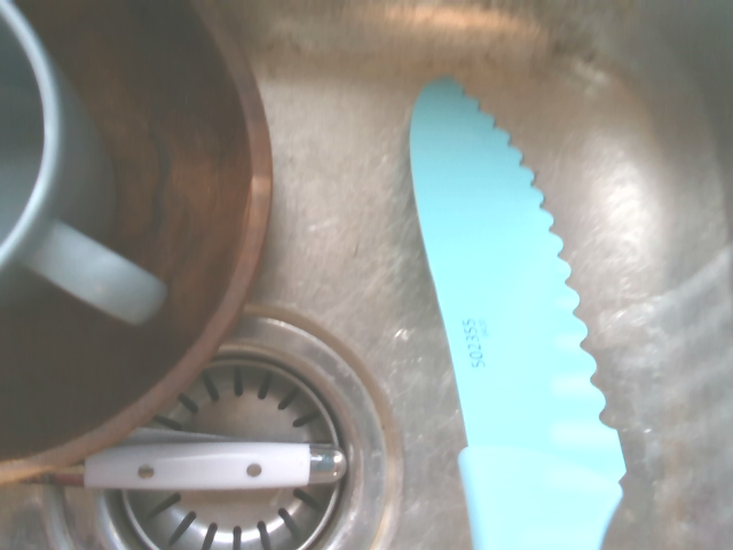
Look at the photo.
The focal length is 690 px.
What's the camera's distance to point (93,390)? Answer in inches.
roughly 8.6 in
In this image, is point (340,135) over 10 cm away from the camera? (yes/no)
yes
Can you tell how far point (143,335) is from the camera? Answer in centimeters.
roughly 22.1 cm
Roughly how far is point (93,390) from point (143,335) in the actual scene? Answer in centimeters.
roughly 2.2 cm
